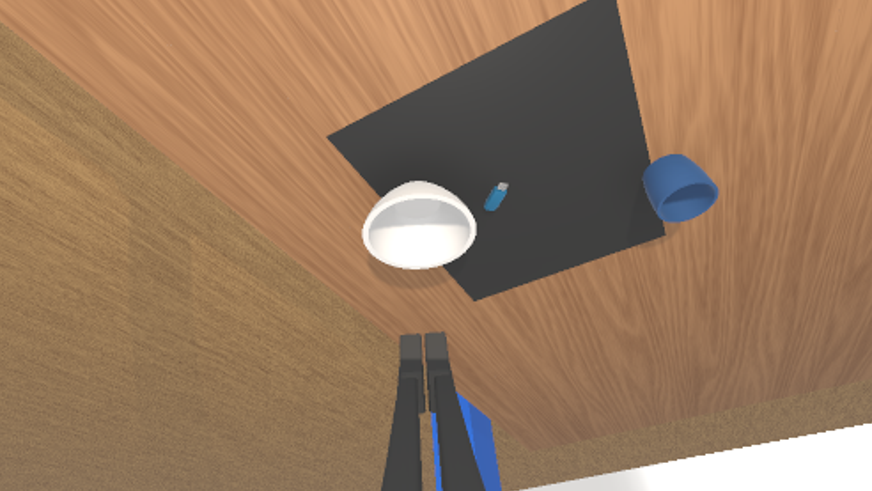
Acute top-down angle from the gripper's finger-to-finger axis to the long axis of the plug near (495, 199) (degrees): 70°
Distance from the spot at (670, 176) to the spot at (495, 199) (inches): 5.7 inches
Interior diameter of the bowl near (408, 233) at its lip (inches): 3.4 inches
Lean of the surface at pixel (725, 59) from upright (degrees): 90°
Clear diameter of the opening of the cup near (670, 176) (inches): 1.7 inches
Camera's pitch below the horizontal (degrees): 39°
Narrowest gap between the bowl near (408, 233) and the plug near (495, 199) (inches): 1.1 inches
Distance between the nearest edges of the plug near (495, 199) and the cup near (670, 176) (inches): 4.8 inches
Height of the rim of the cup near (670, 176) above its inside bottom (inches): 1.5 inches
